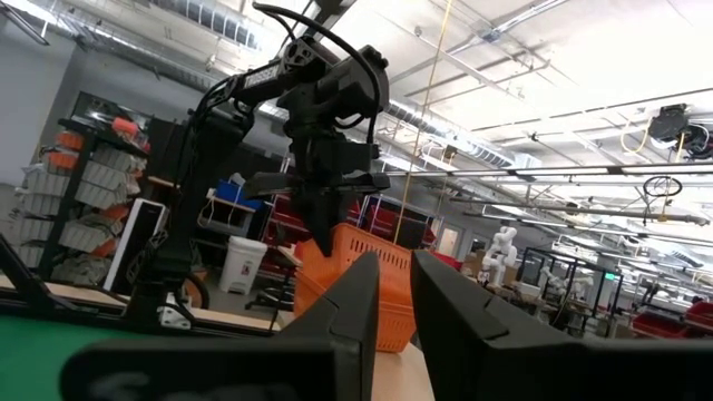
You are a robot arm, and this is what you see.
Distance, the point at <494, 272> to the point at <313, 265> in m? Tell me briefly.
They're about 3.14 m apart.
Distance of the point at <530, 157> from the lens in m? Tell me briefly.
Close to 4.84 m.
How far is the point at <313, 265> from where the picture was taken in m? Tell me briefly.
Roughly 0.46 m from the viewpoint.
How far back from the lens is the point at <121, 39> in m? Tell me briefly.
I'd estimate 3.99 m.
Say the depth of the point at <333, 154>. Measure in m. Tell me briefly.
About 0.41 m.
